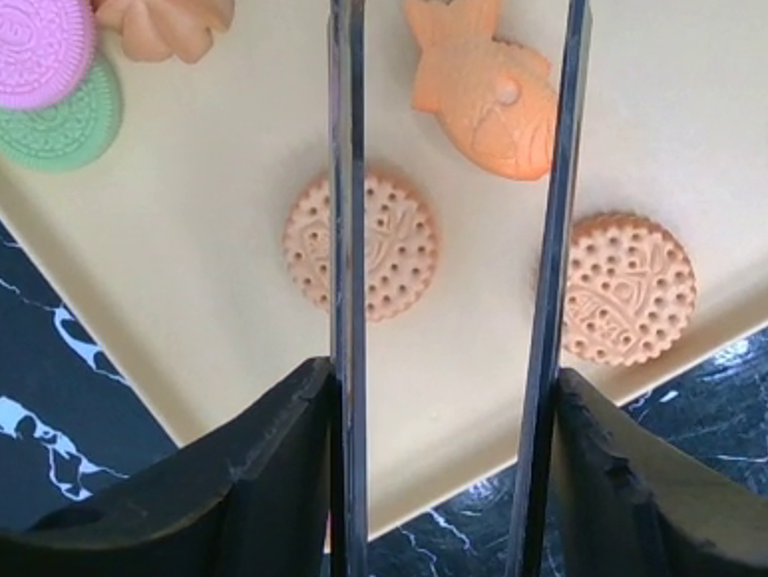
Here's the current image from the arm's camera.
> How far must I push the gripper forward so the fingertips line up with the pink disc at (16, 24) (centimetres)? Answer in JSON.
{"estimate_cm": 11.3}
> How far does the hand need to go straight ahead to be even with the orange fish-shaped cookie at (486, 98) (centimetres)? Answer in JSON.
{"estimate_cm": 10.0}
> Teleop check — nudging the hand 6 cm forward, would it still be short of the cookies at (400, 249)? Answer in JSON.
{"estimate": true}
> If I'm looking through this camera, how far away is the yellow tray at (711, 80) (centimetres)? Answer in JSON.
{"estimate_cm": 23.1}
